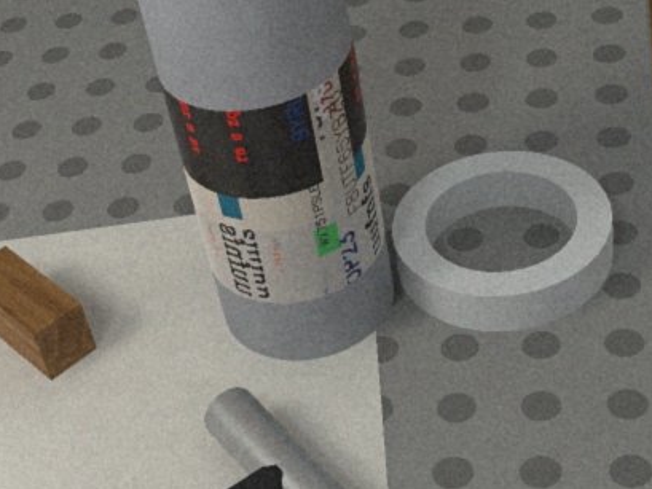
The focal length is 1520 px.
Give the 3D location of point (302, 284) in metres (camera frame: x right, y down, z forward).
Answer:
(-0.011, 0.019, 0.713)

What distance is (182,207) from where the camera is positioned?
0.850 meters

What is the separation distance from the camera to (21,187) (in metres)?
0.887

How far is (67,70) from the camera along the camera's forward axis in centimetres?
97.0

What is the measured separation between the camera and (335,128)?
0.669 metres

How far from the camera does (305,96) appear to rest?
0.648 m

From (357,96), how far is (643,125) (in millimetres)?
227

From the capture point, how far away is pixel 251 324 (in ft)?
2.430

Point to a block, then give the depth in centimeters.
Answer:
[29,312], 75.4 centimeters

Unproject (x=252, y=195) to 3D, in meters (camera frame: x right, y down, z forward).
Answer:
(-0.033, -0.022, 0.677)

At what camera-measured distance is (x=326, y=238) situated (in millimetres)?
699

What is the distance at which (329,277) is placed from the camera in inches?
28.14
